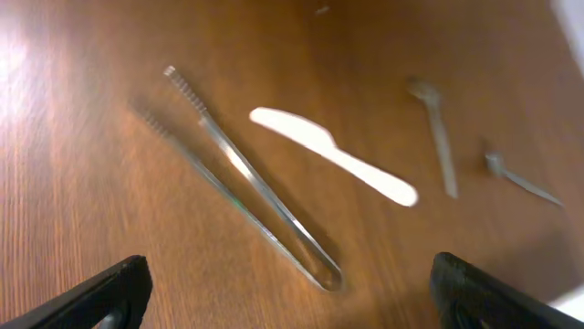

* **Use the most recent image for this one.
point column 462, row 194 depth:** 31.3 centimeters
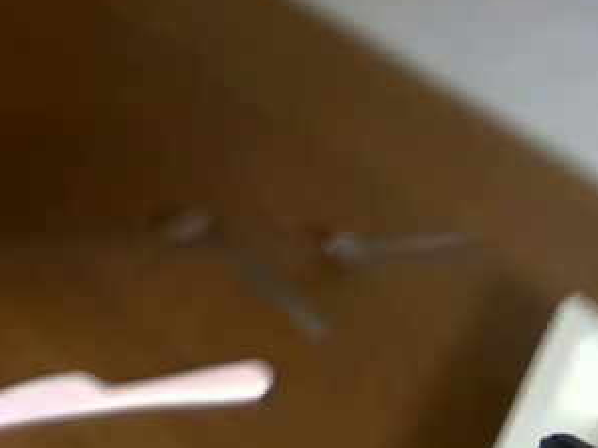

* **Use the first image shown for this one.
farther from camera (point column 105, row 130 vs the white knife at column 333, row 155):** The white knife at column 333, row 155
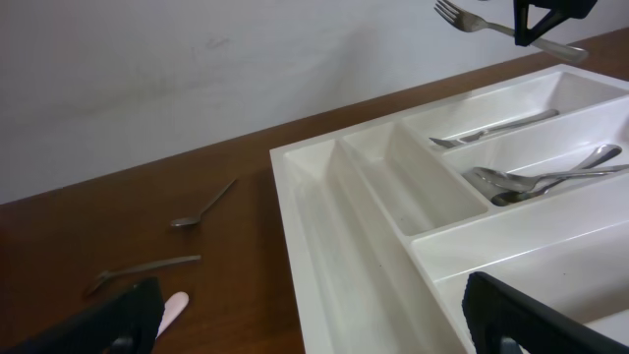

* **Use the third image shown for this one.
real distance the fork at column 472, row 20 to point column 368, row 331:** 36.1 centimeters
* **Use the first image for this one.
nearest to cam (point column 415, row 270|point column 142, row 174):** Point column 142, row 174
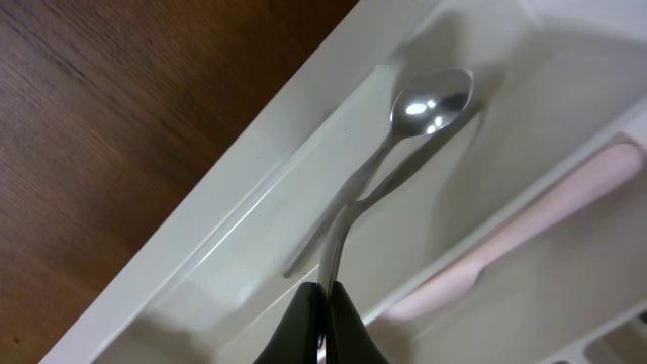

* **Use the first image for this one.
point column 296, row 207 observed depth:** 25.9 centimeters
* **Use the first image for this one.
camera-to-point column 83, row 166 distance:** 22.1 centimeters
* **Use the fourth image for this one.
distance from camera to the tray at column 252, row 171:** 11.9 centimeters
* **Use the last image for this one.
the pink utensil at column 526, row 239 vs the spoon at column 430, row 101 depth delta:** 2.7 centimeters
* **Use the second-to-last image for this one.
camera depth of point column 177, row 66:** 52.6 centimeters
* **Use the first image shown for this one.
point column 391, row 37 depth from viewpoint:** 33.5 centimeters
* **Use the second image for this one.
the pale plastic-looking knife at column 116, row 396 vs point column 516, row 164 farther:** Point column 516, row 164
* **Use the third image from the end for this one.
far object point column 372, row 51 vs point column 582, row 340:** Point column 372, row 51
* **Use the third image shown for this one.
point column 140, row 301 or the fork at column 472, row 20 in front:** Point column 140, row 301
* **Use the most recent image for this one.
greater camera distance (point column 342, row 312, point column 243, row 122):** Point column 243, row 122
